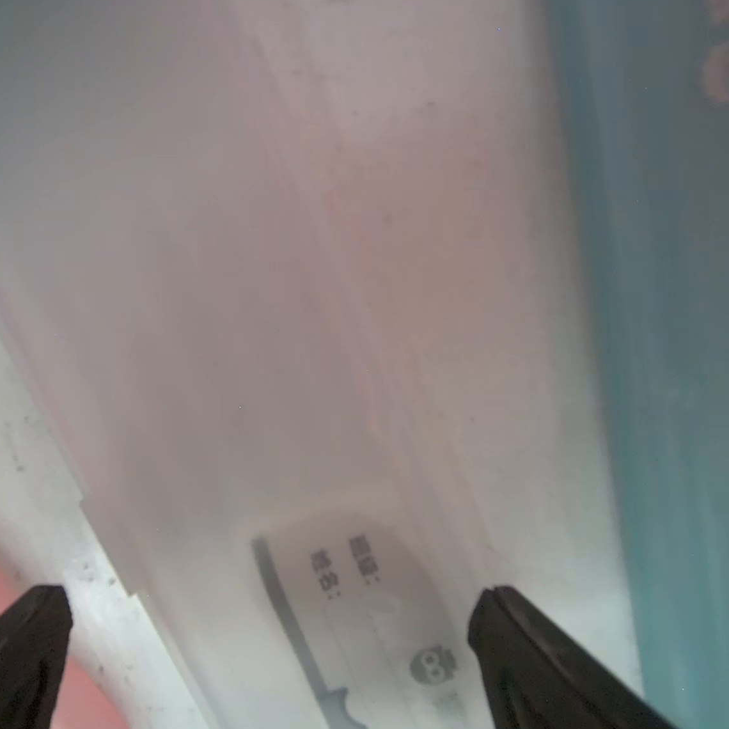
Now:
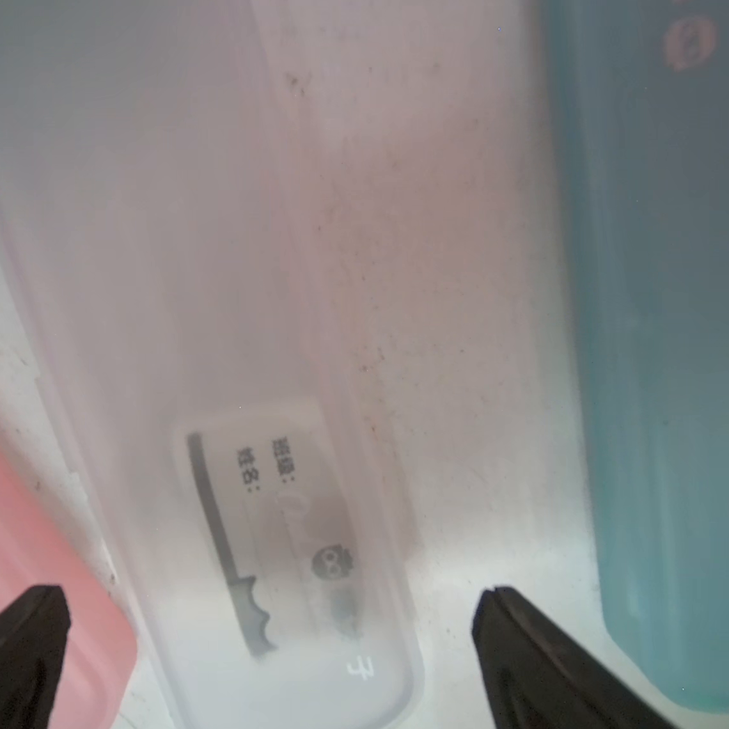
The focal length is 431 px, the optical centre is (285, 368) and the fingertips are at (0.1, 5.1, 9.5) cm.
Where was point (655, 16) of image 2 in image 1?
[690, 42]
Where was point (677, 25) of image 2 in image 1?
[719, 50]
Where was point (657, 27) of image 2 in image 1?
[694, 54]
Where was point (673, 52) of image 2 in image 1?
[712, 82]
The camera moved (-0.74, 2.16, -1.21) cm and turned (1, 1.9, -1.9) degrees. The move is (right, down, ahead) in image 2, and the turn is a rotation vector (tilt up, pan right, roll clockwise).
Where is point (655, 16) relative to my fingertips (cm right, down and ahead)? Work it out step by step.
In image 1: (690, 42)
Lens distortion: small, but non-square pixels can throw off triangulation
Estimated depth ≈ 10.7 cm
Right of the camera ≈ 9.2 cm
Down from the camera ≈ -8.2 cm
From the fingertips = (right, down, depth) − fingertips = (9.2, -8.2, 10.7) − (0.1, 5.1, 9.5) = (9.1, -13.3, 1.2) cm
Between the fingers? no
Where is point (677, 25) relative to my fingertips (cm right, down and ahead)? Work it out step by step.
In image 1: (719, 50)
Lens distortion: small
Without the rotation = (719, 50) rotated by (-1, -1.9, 1.9) degrees = (696, 85)
Shift in y = 85 − 25 = 60 px
Pixels from centre = 85 − 368 = -283 px
Depth = (focal length × move down − pixels from centre × move ahead) / shift = (431 × 2.16 − (-283) × (-1.21)) / 60 = (930.96 − 342.43) / 60 = 588.53 / 60 = 9.8 cm
Right of the camera ≈ 9.0 cm
Down from the camera ≈ -7.3 cm
From the fingertips = (right, down, depth) − fingertips = (9.0, -7.3, 9.8) − (0.1, 5.1, 9.5) = (8.9, -12.4, 0.3) cm
Between the fingers? no
